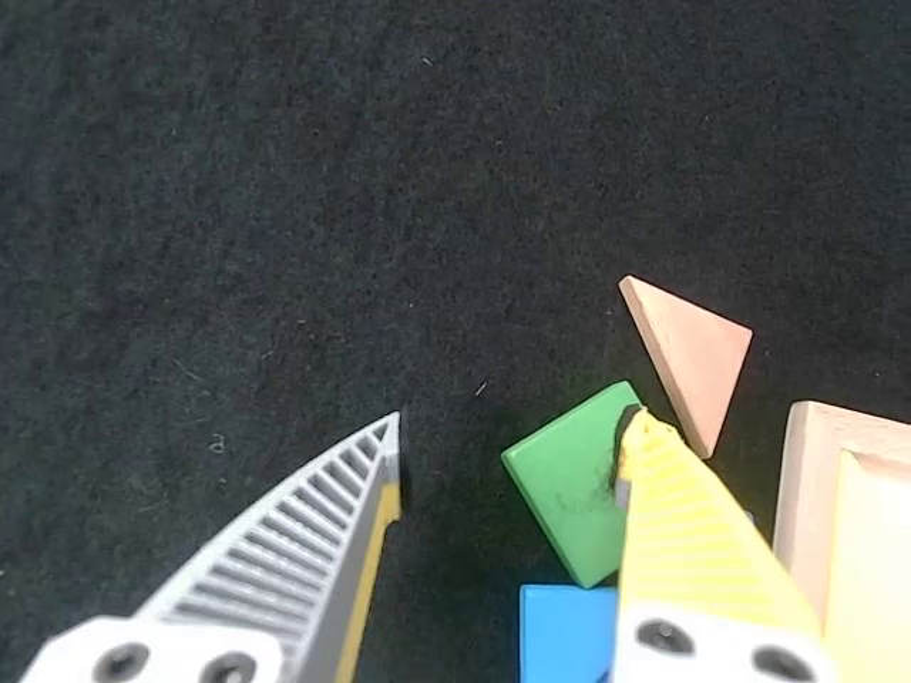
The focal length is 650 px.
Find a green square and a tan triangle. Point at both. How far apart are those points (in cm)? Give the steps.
Green square: at (561, 466), depth ≈ 15.1 cm
Tan triangle: at (698, 349), depth ≈ 16.5 cm
Difference across the image ≈ 4.6 cm
Depth difference = 16.5 - 15.1 = 1.4 cm
Straight-line distance = sqrt(difference across the image^2 + depth difference^2) = sqrt(4.6^2 + 1.4^2) = 4.8 cm
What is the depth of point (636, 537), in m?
0.10
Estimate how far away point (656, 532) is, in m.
0.10
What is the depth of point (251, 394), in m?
0.16
